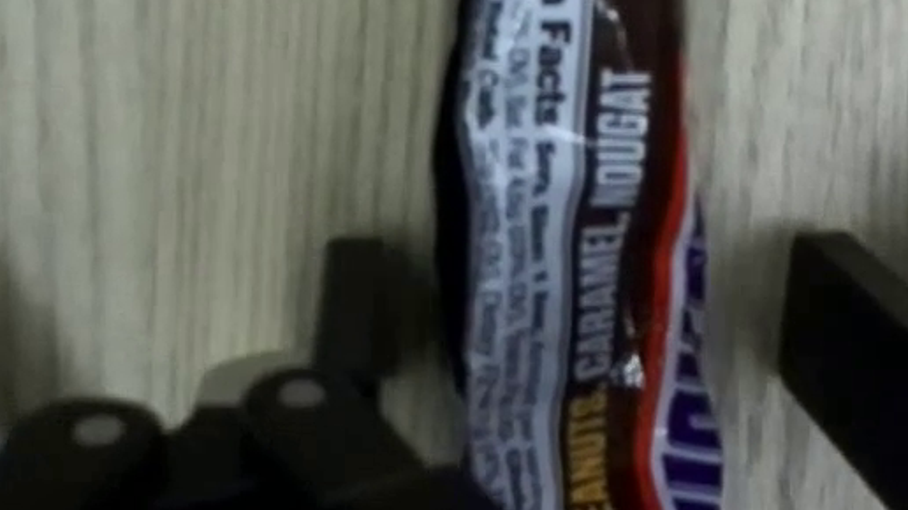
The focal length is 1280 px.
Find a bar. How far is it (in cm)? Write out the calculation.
Position in the image: (574, 81)
Endpoints: (433, 157), (689, 139)
Span in the image = √((689 - 433)² + (157 - 139)²) = 257 px
Real span ≈ 2.9 cm
Distance = focal length × real span / span in the image = 1280 × 2.9 / 257 = 14.4 cm
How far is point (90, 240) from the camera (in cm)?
16.8
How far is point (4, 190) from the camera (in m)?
0.17
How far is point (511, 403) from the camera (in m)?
0.15
